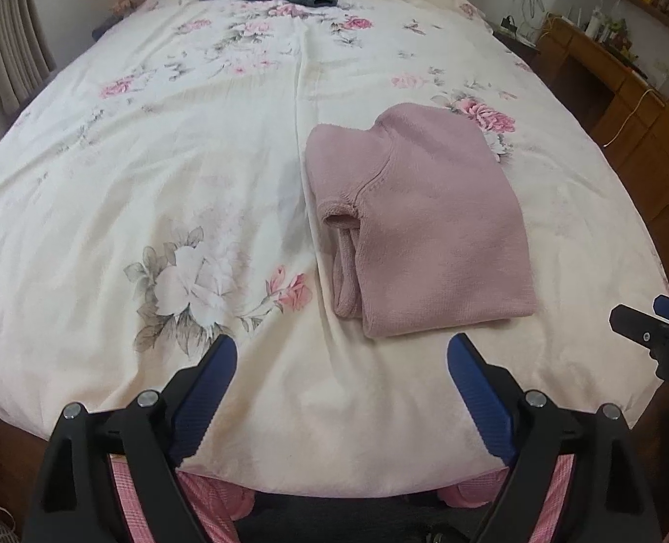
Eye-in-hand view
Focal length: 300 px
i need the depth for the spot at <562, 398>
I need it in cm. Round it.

~25 cm

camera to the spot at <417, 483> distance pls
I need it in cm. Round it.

~22 cm

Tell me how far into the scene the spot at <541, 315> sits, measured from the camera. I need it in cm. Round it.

~29 cm

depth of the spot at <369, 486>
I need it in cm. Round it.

~22 cm

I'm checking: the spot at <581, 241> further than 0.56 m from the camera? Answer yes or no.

No

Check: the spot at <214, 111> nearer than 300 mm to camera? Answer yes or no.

No

